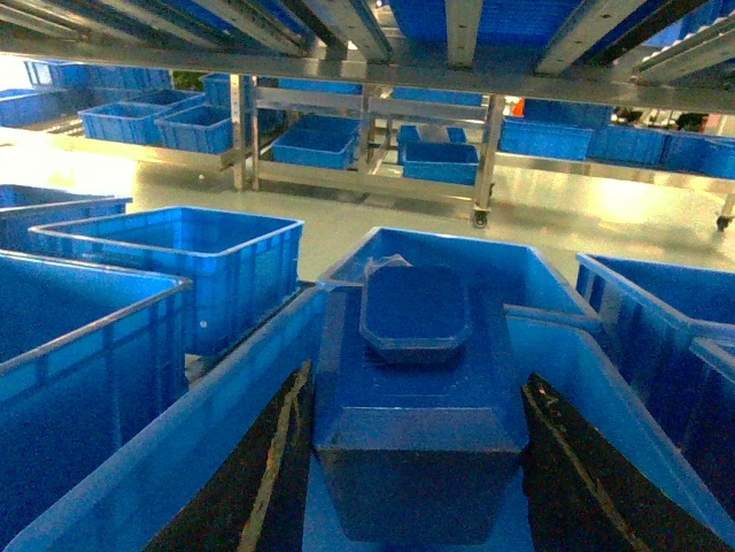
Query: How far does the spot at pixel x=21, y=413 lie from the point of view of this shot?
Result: Roughly 13.2 inches.
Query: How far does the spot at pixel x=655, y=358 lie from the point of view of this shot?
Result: Roughly 23.6 inches.
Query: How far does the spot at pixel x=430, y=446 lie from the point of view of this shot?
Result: Roughly 3.1 inches.
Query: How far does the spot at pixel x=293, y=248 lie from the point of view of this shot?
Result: Roughly 39.2 inches.
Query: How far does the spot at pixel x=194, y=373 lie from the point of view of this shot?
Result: Roughly 27.1 inches.
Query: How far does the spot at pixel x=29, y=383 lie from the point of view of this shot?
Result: Roughly 13.3 inches.
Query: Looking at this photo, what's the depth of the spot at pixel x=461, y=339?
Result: Roughly 3.3 inches.
